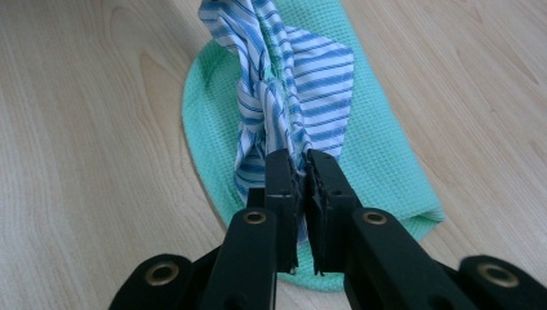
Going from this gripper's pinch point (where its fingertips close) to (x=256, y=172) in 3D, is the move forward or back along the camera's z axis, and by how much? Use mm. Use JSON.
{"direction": "forward", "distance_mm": 21}

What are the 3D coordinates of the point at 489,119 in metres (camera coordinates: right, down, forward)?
(0.164, -0.027, 0.211)

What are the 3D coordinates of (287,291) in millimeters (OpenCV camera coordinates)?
(7, 70, 143)

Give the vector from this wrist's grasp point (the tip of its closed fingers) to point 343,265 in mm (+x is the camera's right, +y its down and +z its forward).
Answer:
(10, 23, -36)

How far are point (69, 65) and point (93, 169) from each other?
7.0 centimetres

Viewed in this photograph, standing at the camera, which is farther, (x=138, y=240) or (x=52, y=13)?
(x=52, y=13)

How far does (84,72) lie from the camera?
0.546 ft

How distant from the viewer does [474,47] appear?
0.782 feet

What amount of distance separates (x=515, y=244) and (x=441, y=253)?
0.178 ft

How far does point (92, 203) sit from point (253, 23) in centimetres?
11.8

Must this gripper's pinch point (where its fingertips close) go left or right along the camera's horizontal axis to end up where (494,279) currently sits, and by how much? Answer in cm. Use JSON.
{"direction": "right", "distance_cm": 3.3}

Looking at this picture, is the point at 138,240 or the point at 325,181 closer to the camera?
the point at 325,181

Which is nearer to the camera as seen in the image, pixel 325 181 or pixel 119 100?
pixel 325 181

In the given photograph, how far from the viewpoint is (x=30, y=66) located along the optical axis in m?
0.162

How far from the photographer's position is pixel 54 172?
14.3 cm

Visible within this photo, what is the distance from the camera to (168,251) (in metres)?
0.140

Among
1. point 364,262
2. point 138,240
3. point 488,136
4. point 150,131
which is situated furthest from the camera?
point 488,136

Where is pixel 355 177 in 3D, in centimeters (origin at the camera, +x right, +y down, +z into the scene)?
(4.5, 1.3, 15.3)

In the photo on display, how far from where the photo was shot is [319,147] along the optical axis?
15.7 centimetres

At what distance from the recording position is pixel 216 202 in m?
0.151

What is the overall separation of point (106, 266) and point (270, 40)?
0.431 ft

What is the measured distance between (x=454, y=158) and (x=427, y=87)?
58mm

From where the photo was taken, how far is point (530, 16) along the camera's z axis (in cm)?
26.8

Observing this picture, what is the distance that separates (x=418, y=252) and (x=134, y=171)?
14.1 centimetres

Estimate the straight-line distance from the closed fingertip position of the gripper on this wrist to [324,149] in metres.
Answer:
0.050

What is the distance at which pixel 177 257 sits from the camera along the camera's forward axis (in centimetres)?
6.0

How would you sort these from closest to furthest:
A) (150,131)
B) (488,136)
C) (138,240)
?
(138,240), (150,131), (488,136)
